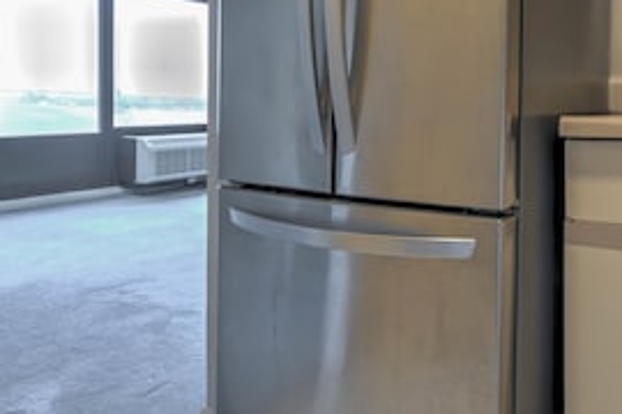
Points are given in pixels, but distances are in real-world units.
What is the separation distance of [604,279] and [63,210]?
16.8ft

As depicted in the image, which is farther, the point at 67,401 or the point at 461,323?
the point at 67,401

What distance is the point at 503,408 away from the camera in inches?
46.7

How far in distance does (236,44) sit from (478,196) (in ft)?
2.46

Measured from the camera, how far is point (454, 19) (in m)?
1.10

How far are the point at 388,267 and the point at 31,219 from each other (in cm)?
456

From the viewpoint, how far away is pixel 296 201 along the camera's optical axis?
1.44m

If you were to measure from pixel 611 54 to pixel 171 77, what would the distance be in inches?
223

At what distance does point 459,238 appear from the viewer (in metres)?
1.16

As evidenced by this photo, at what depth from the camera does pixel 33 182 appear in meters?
5.78

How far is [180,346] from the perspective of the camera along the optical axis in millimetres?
2630

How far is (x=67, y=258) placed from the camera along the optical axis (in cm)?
408

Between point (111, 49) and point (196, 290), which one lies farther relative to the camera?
point (111, 49)

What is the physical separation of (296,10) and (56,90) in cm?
497

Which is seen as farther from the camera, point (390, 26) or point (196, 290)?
point (196, 290)

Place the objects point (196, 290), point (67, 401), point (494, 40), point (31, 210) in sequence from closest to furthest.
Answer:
point (494, 40) < point (67, 401) < point (196, 290) < point (31, 210)

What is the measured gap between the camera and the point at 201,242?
14.2 ft

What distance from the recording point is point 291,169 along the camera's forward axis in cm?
144

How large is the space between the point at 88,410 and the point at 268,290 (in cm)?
97

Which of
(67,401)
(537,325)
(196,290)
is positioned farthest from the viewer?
(196,290)

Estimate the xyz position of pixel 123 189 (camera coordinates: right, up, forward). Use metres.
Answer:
(-1.72, 0.23, 6.35)

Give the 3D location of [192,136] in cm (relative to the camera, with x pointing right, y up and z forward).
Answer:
(-115, 77, 651)

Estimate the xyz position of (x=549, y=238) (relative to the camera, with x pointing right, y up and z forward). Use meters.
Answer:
(0.55, -0.07, 1.32)
